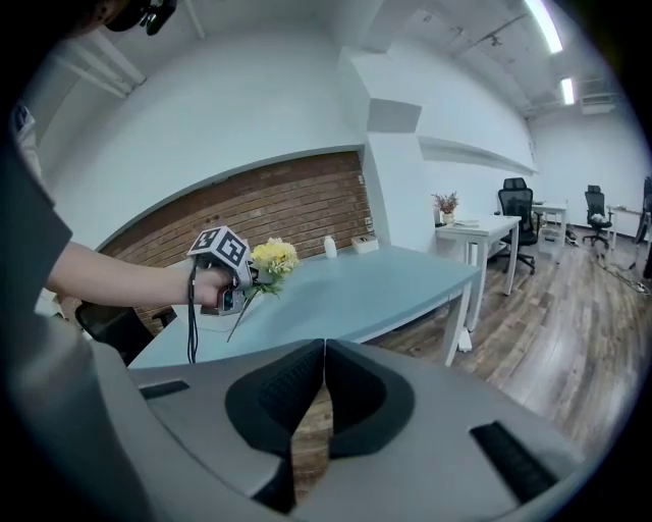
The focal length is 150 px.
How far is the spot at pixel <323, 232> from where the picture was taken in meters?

1.023

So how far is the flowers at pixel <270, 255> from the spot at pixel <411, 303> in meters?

0.359

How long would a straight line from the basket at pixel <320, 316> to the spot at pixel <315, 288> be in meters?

not in frame

